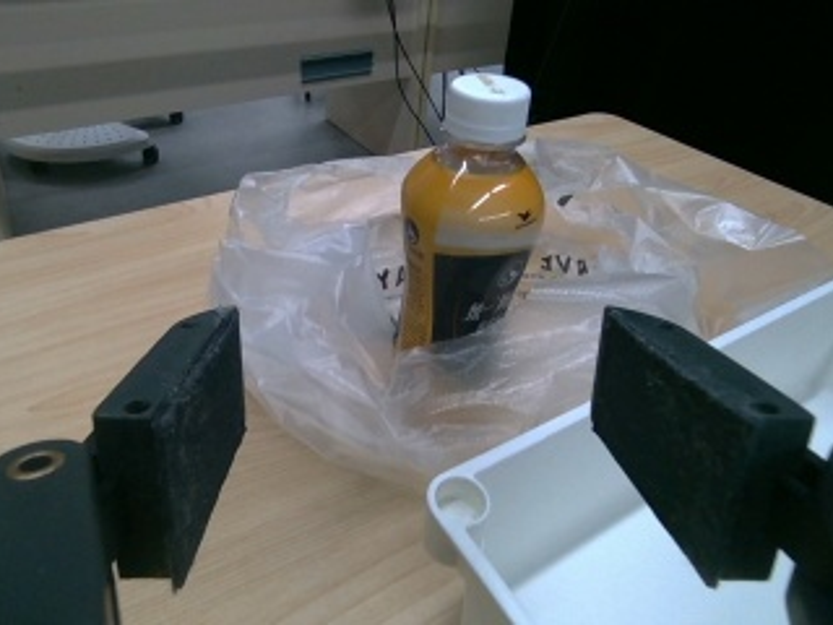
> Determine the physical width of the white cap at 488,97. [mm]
about 29 mm
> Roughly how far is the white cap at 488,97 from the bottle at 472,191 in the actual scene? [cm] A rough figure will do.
about 3 cm
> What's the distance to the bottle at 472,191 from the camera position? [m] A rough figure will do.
about 0.21 m
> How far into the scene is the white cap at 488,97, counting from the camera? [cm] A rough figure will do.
about 20 cm
